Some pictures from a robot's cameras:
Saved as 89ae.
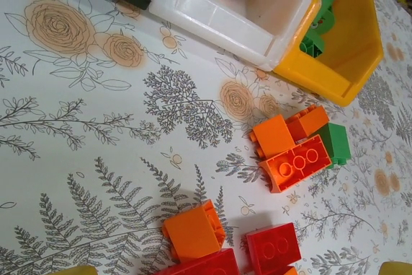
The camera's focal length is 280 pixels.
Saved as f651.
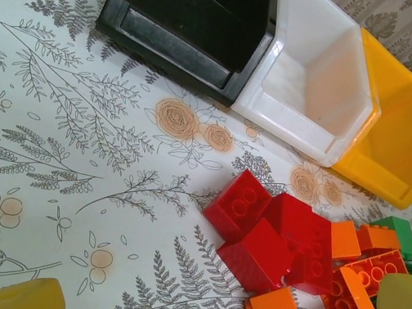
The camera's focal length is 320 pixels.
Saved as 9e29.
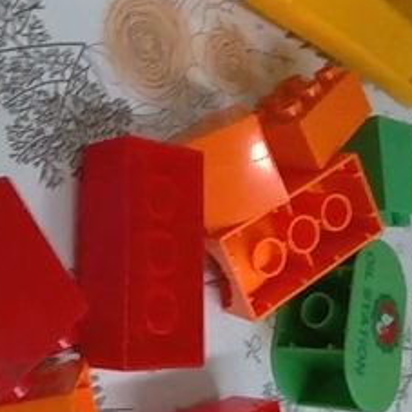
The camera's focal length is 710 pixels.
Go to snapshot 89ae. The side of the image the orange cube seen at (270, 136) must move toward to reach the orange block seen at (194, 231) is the left.
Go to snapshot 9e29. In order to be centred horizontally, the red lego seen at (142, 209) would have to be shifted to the right.
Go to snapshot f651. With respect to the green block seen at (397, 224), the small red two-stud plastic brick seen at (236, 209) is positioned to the left in the frame.
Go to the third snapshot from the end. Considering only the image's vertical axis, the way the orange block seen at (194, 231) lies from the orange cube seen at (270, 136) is down.
